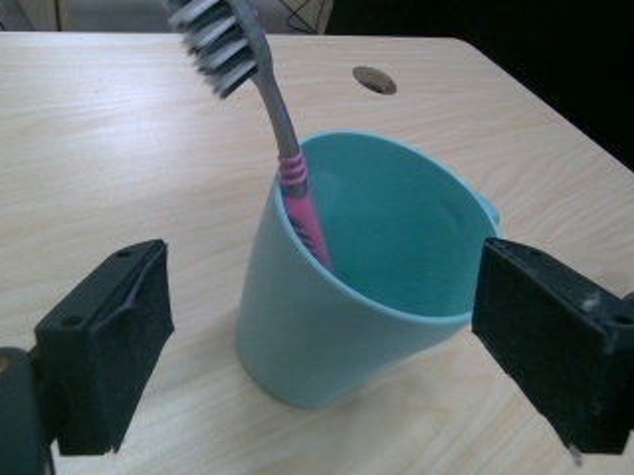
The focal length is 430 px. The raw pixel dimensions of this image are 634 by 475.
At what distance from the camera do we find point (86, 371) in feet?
0.200

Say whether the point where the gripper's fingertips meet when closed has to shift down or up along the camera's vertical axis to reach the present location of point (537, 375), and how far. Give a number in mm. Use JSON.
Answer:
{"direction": "down", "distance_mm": 18}

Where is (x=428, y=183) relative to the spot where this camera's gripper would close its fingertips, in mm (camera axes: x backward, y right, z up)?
(-72, 47, 31)

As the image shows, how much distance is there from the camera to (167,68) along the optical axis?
1.093 feet

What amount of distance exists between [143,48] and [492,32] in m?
0.822

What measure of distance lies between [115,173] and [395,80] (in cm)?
32.0

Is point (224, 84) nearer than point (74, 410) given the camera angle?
No

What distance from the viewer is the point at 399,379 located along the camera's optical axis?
229 millimetres

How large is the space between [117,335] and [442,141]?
38.8 centimetres

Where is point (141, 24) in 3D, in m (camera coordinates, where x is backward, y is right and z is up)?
(-1.576, -0.667, 0.810)

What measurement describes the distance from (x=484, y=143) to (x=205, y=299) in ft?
1.104

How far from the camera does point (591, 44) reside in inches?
29.85

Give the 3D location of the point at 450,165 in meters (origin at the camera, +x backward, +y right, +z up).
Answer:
(-0.387, 0.116, 0.063)

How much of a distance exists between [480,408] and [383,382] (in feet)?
0.185

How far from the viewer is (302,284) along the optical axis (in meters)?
0.131

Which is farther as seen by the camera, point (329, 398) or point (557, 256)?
point (557, 256)

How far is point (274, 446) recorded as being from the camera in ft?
0.606

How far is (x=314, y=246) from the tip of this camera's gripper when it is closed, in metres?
0.030

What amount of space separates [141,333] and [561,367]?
0.242 ft

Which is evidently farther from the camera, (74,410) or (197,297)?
(197,297)

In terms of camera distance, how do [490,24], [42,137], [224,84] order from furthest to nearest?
[490,24] → [42,137] → [224,84]

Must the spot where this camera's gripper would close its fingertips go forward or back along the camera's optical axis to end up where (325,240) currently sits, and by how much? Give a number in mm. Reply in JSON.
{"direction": "forward", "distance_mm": 102}

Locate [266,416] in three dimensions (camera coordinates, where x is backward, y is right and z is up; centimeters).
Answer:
(-19.1, -2.3, -8.0)

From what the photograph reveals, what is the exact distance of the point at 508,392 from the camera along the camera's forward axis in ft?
0.819

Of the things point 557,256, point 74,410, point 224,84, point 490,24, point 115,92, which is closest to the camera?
point 74,410

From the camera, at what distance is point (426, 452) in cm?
20.9

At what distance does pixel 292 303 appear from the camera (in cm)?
14.1
